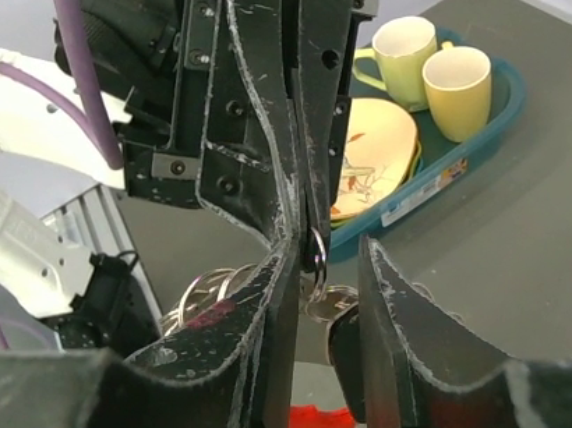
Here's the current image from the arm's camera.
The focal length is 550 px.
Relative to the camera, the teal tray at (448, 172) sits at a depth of 0.611 m.
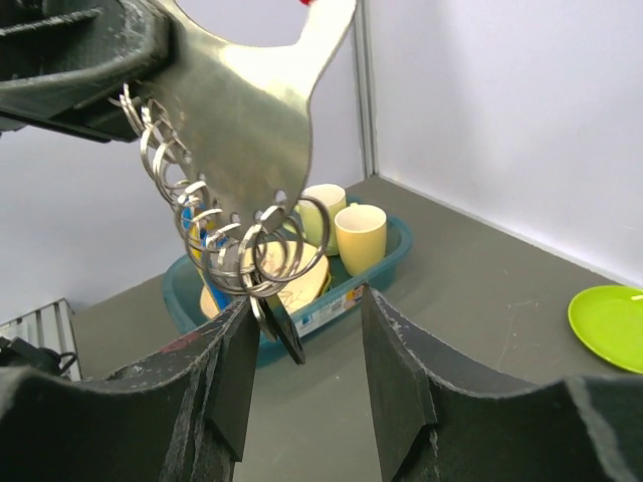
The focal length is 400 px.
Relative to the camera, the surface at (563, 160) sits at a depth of 0.608 m.
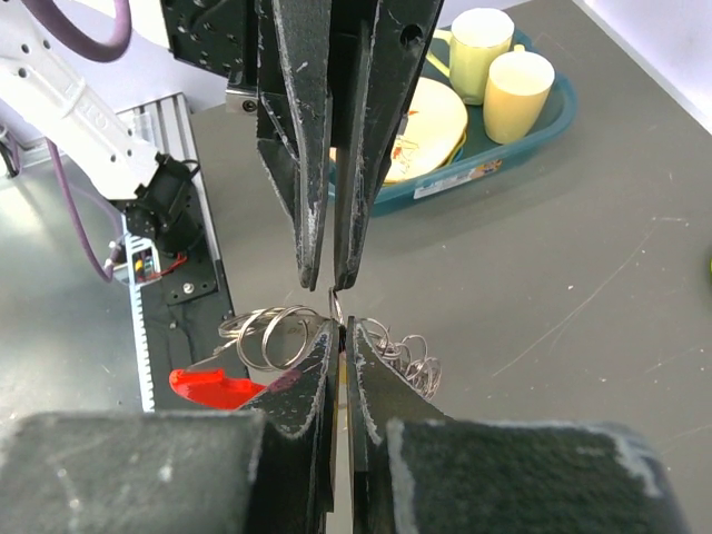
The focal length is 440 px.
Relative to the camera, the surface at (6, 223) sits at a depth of 0.670 m.
